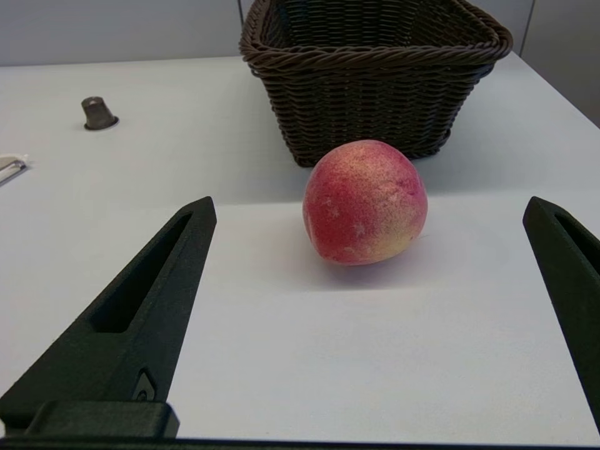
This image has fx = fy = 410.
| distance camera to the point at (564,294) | 0.105 meters. |
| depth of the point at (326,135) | 0.375 meters. |
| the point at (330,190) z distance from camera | 0.262 meters. |
